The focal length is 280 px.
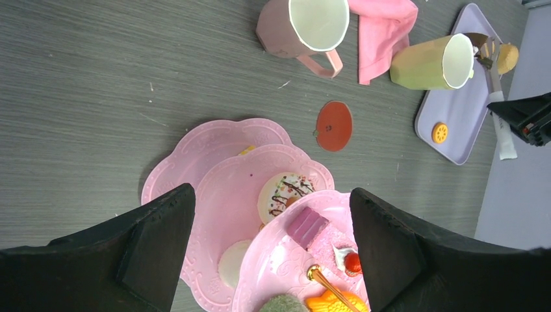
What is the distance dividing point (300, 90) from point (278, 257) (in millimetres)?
293

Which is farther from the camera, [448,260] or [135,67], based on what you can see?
[135,67]

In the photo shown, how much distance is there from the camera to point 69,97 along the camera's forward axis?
308mm

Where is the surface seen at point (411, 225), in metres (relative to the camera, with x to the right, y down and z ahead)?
(0.044, 0.022, 0.090)

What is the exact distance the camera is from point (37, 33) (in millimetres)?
288

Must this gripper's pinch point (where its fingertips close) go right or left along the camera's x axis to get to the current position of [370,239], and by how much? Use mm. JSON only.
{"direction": "right", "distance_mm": 42}

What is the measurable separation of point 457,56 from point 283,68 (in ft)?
0.923

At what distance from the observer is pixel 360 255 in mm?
129

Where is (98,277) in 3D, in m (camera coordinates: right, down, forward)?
(-0.043, 0.029, 0.068)

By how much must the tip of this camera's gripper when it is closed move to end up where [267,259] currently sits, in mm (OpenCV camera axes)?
(-3, 59, 61)

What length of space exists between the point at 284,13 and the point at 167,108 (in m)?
0.183

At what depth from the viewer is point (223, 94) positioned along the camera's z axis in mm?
387

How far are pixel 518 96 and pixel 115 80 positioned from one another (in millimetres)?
926

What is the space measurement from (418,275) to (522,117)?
0.578m

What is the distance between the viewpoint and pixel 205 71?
371 millimetres

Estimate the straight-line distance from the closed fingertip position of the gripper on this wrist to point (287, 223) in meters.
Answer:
0.069

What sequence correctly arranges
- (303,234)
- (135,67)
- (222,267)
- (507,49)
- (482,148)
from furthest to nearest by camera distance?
(482,148)
(507,49)
(135,67)
(222,267)
(303,234)

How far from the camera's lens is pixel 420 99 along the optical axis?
1.884ft

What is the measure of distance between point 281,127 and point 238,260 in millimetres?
199

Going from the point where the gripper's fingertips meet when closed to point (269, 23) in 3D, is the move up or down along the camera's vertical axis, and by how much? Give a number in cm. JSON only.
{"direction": "up", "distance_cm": 17.8}

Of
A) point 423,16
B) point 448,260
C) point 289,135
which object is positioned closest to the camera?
point 448,260

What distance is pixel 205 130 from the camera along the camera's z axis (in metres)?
0.366

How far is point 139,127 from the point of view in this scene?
345 mm

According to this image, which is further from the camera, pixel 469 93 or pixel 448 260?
pixel 469 93

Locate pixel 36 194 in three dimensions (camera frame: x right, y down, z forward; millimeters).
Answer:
(-266, 40, 309)

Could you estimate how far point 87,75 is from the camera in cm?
31.3

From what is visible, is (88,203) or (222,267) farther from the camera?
(88,203)
